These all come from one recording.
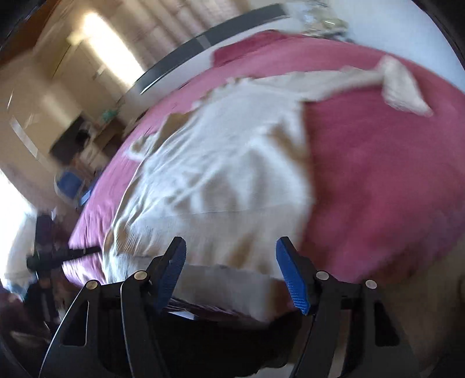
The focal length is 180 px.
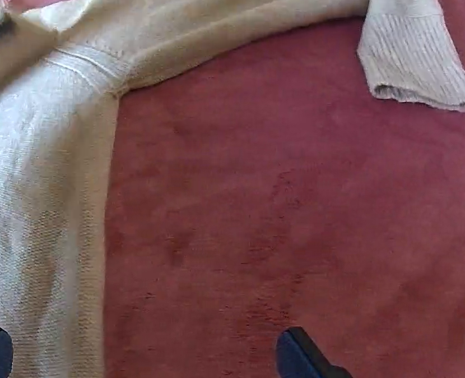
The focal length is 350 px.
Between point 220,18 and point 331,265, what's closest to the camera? point 331,265
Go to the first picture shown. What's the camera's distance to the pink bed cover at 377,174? 5.5 in
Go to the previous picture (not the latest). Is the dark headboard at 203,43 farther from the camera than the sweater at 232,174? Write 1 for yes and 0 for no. 1
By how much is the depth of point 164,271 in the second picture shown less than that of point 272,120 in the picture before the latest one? 4.2 in
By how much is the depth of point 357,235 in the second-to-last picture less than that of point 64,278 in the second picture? 1.7 in
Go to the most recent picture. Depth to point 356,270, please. 6.3 in
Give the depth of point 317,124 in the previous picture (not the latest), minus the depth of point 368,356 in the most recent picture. 3.5 in
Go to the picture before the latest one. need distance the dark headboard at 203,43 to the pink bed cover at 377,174 78.4 in
